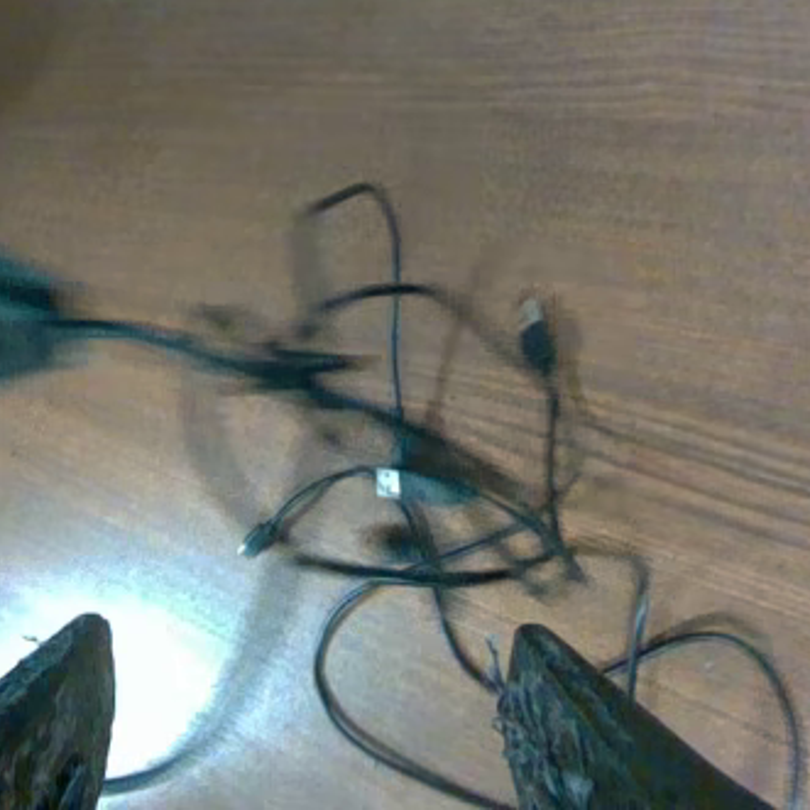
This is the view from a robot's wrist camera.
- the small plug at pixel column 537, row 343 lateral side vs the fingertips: Right.
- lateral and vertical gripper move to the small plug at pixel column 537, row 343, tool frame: Right 100 mm / down 70 mm.
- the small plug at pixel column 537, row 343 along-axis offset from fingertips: 266 mm.
